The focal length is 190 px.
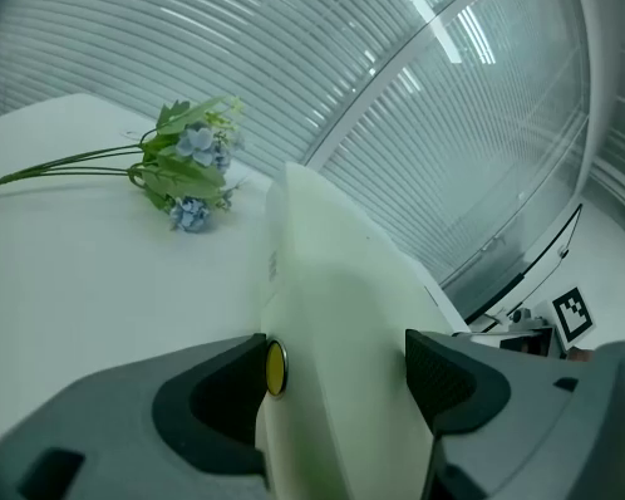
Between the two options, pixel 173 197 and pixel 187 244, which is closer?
pixel 173 197

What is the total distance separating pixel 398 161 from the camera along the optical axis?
0.454 meters

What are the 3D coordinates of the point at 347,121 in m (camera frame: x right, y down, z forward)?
(0.067, -0.263, 0.334)

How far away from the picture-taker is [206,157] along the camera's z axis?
14.5 centimetres

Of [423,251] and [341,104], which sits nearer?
[341,104]

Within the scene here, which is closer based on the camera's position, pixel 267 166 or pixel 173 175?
pixel 173 175

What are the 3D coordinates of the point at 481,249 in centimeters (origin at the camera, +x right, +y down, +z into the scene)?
(96.7, 0.7, 85.5)

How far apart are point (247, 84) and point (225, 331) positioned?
40.3 cm

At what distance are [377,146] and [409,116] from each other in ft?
0.379

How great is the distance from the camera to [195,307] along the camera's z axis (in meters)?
0.135

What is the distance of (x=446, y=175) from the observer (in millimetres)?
503

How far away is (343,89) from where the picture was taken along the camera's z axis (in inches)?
12.35

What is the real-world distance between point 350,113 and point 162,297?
41.5 cm

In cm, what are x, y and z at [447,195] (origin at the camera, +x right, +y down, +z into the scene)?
(47.8, -19.2, 56.2)

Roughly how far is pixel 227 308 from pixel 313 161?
341 millimetres

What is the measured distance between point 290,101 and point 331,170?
0.614ft

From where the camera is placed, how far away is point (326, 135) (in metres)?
0.360

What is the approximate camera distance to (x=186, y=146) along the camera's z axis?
0.440 feet

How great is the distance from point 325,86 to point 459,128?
415 millimetres

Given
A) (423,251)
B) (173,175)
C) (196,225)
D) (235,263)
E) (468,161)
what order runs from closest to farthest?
(173,175) → (196,225) → (235,263) → (468,161) → (423,251)

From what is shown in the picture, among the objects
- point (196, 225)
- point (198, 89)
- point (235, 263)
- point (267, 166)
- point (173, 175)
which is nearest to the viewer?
point (173, 175)

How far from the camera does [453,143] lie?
16.90 inches

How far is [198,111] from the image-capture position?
0.137 m
